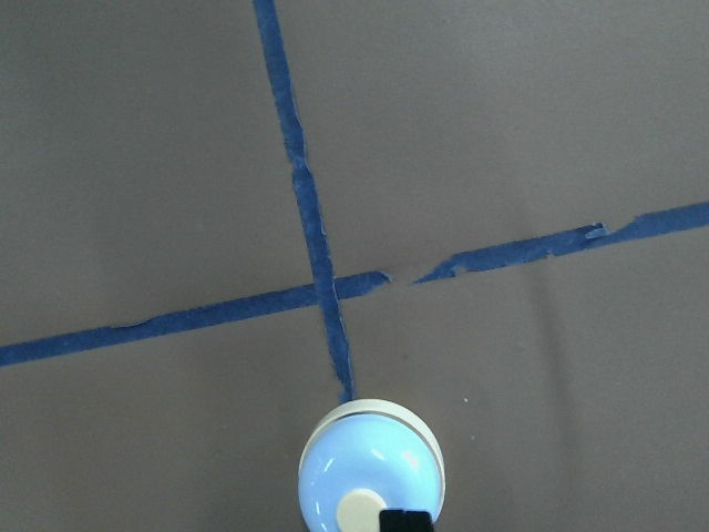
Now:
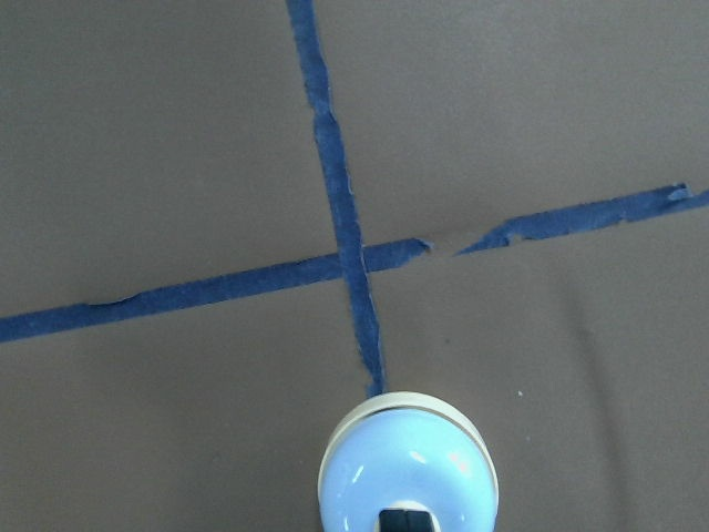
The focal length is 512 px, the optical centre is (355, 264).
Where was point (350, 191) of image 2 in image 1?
[323, 232]
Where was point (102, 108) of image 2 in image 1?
[118, 164]
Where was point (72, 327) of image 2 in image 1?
[98, 346]
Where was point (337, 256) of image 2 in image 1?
[313, 286]
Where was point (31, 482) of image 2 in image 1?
[68, 473]
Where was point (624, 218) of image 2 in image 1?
[551, 253]
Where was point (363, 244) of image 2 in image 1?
[335, 276]
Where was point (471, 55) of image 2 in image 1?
[422, 117]
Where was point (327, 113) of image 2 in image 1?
[303, 167]
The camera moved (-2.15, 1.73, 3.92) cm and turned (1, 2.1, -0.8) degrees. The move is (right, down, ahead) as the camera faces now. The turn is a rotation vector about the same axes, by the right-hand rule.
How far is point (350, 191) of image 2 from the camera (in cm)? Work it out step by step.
Same point in image 1: (323, 232)
Lens distortion: small
Without the rotation = (323, 232) rotated by (-1, -2.1, 0.8) degrees = (305, 240)
Shift in y = 240 - 191 = 49 px
Pixels from centre = 240 - 264 = -24 px
Depth = (focal length × move down - pixels from centre × move ahead) / shift = (512 × 1.73 - (-24) × 3.92) / 49 = (885.76 - (-94.08)) / 49 = 979.84 / 49 = 20.0 cm
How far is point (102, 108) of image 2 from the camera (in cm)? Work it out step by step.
Same point in image 1: (118, 164)
Lens distortion: small
Without the rotation = (118, 164) rotated by (-1, -2.1, 0.8) degrees = (97, 168)
Shift in y = 168 - 108 = 60 px
Pixels from centre = 168 - 264 = -96 px
Depth = (focal length × move down - pixels from centre × move ahead) / shift = (512 × 1.73 - (-96) × 3.92) / 60 = (885.76 - (-376.32)) / 60 = 1262.08 / 60 = 21.0 cm
